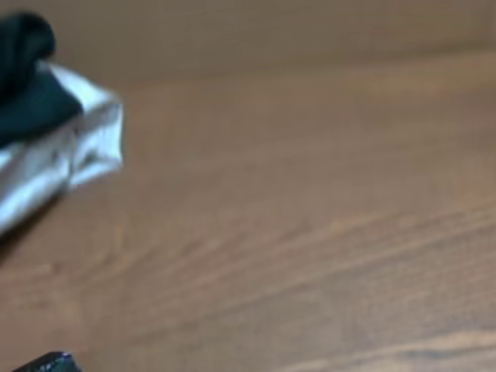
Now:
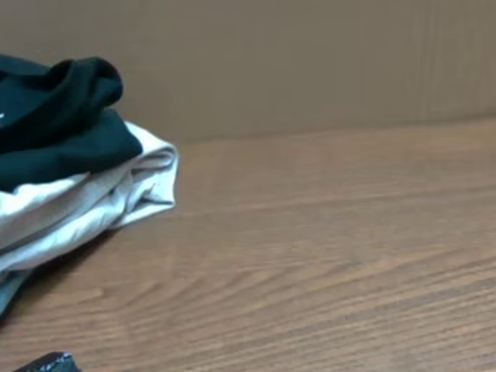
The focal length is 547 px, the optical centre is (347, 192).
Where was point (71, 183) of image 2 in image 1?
[7, 157]
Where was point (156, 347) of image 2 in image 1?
[112, 326]
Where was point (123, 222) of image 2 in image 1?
[69, 185]
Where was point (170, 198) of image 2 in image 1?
[116, 155]
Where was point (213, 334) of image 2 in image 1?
[168, 310]
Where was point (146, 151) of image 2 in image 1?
[86, 108]
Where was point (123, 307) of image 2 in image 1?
[75, 283]
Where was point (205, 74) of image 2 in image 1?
[145, 14]
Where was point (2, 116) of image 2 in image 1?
out of view
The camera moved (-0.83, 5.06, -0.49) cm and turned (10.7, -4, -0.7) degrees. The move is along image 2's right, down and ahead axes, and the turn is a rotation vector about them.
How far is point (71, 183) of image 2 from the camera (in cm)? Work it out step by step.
Same point in image 1: (7, 157)
Lens distortion: small
Corrected for the turn = (7, 157) rotated by (-10.7, 4, 0.7) degrees = (56, 255)
Disparity in y = 255 - 183 = 72 px
Pixels from centre = 255 - 192 = 63 px
Depth = (focal length * move down - pixels from centre * move ahead) / disparity = (547 * 5.06 - 63 * (-0.49)) / 72 = (2767.82 - (-30.87)) / 72 = 2798.69 / 72 = 38.9 cm
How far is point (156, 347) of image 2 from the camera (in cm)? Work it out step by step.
Same point in image 1: (112, 326)
Lens distortion: small
Corrected for the turn = (112, 326) rotated by (-10.7, 4, 0.7) degrees = (140, 432)
Disparity in y = 432 - 347 = 85 px
Pixels from centre = 432 - 192 = 240 px
Depth = (focal length * move down - pixels from centre * move ahead) / disparity = (547 * 5.06 - 240 * (-0.49)) / 85 = (2767.82 - (-117.6)) / 85 = 2885.42 / 85 = 33.9 cm
